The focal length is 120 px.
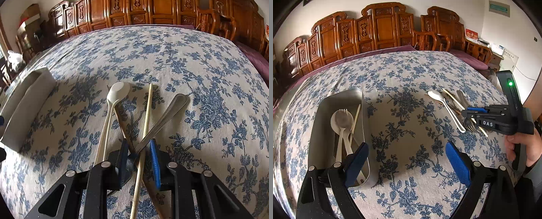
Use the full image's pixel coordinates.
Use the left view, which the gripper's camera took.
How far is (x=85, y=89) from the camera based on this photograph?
0.204m

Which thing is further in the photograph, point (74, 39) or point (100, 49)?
point (74, 39)

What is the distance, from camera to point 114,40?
0.355 metres

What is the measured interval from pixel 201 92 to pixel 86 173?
0.185m

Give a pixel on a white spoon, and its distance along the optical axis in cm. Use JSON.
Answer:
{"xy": [108, 118], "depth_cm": 14.9}

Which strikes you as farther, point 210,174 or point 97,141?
point 97,141

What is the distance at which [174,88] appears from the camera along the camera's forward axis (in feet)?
0.575

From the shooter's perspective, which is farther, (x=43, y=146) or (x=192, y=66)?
(x=192, y=66)

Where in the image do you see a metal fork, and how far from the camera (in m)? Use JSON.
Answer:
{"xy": [166, 113], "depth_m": 0.150}

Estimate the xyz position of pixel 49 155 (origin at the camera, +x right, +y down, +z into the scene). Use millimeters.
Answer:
(-128, 66, 132)

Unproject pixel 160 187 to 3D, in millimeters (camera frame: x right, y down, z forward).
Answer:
(17, 51, 62)

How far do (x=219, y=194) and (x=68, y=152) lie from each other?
0.169 m

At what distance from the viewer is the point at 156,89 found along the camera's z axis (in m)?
0.177

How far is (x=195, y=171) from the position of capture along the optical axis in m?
0.099

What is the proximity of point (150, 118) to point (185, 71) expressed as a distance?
123 mm

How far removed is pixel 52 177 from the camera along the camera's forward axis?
110mm

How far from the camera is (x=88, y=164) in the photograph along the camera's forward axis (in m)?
0.121

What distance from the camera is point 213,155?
10.5cm

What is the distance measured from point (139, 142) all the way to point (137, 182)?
0.047 metres

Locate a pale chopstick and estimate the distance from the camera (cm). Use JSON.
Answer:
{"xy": [146, 121], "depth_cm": 14.2}
